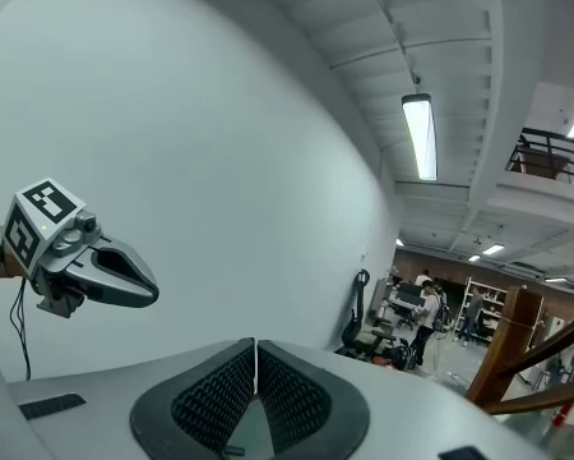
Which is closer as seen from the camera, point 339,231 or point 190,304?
point 190,304

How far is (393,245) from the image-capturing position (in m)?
3.403

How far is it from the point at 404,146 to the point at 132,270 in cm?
260.0

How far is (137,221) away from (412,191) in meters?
3.426

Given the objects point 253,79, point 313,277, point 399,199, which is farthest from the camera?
point 399,199

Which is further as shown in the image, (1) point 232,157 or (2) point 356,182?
(2) point 356,182

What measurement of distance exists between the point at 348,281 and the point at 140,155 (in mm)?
2030

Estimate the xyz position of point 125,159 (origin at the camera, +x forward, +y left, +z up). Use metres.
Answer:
(0.475, 0.510, 0.242)

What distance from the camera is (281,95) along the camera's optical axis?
93.7 centimetres

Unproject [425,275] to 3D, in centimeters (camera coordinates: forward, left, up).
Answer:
(520.5, -420.7, -128.2)

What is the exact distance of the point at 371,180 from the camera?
204.2 cm

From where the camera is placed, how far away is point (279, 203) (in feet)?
3.412

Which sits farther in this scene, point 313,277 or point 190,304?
point 313,277

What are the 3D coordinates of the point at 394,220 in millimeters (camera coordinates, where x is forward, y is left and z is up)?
(3157, -1846, 178)

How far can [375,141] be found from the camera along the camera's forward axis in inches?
80.08

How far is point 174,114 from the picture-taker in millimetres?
570

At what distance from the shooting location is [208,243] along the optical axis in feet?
2.476

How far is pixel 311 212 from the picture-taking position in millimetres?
1272

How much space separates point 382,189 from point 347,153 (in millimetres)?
1089

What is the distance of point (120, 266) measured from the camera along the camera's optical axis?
0.190 meters

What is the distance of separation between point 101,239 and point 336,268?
168.6cm

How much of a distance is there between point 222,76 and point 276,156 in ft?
1.495

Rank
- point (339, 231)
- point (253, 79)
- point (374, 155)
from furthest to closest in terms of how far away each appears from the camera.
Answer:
point (374, 155) > point (339, 231) > point (253, 79)
